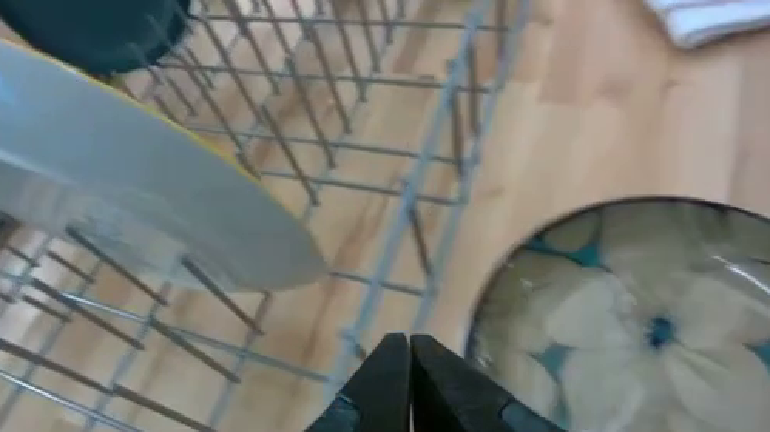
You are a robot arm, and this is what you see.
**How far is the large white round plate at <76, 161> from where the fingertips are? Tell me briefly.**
The gap is 4.5 inches.

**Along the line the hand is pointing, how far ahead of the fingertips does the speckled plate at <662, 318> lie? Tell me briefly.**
6.2 inches more.

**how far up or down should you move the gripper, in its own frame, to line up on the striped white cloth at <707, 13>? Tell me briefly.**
Move the gripper 4.3 inches up.

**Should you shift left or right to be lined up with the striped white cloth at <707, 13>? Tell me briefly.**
Pretty sure it's right.

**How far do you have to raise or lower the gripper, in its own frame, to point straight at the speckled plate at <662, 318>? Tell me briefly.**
Go 2.7 inches down.

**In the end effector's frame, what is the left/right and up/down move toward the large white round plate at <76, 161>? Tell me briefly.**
You'd move 3.8 inches left and 1.4 inches up.

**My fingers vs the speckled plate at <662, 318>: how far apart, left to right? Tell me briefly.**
My estimate is 6.2 inches right.

